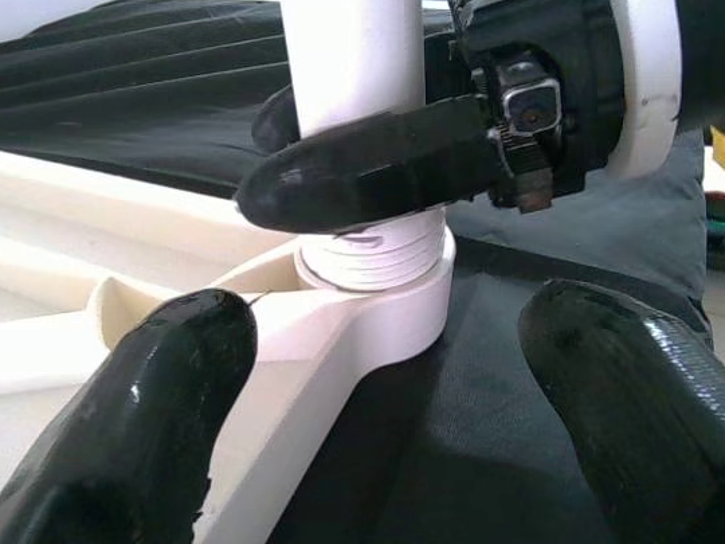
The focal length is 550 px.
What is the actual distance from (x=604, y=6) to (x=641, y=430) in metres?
0.10

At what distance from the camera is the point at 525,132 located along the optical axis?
0.426 feet

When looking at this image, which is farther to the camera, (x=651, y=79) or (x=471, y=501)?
(x=471, y=501)

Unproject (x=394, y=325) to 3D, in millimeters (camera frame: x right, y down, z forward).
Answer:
(12, 20, 205)

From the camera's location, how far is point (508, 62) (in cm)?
12.7

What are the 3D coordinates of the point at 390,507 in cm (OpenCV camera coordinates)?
(0.9, 7.7, 17.9)

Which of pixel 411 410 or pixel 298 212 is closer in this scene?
pixel 298 212

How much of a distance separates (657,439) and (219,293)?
0.07 metres

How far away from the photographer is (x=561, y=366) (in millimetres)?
86

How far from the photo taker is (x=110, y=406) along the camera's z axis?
62 mm

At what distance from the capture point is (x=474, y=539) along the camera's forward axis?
0.553 feet

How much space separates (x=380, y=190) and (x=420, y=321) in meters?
0.09

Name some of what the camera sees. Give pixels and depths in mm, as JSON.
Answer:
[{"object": "leg", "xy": [348, 43], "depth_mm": 136}, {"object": "threaded collar", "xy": [373, 267], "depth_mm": 188}]

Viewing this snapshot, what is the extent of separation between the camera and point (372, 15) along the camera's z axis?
0.13 meters

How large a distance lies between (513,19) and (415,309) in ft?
0.35

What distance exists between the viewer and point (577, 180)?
145 millimetres

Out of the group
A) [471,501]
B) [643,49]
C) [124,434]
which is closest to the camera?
[124,434]

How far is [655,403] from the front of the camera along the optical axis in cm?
6.6
